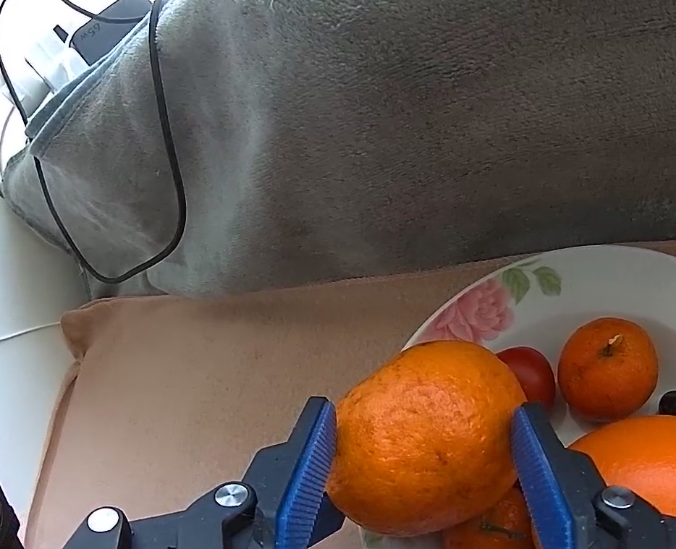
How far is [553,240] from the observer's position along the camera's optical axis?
186 mm

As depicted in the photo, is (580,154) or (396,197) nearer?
(580,154)

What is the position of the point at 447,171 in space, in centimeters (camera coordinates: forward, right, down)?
(16.1, 4.0, -3.9)

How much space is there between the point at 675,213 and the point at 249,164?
0.600 ft

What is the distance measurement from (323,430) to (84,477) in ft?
1.221

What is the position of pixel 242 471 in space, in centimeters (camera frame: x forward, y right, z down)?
(24.6, -6.1, 11.6)

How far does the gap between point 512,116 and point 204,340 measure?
10.87 inches

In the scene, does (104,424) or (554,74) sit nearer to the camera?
(554,74)

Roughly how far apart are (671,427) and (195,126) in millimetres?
222

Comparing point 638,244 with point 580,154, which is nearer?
point 580,154

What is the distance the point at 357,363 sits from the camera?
9.42 inches

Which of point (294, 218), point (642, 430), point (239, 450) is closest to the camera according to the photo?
point (642, 430)

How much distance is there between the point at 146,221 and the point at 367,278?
6.08 inches

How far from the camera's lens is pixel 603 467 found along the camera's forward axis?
9.8 cm

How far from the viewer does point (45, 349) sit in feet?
1.404

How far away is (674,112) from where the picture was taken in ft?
0.350

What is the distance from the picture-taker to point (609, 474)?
0.312 ft

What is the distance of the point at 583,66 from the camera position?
0.357 ft

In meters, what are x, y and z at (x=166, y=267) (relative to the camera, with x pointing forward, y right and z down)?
(0.343, -0.139, -0.007)

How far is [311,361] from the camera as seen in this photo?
10.22 inches

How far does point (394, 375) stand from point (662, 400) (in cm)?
10.5

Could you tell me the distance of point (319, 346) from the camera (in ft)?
0.861

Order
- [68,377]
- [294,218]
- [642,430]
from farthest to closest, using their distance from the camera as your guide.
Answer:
[68,377], [294,218], [642,430]
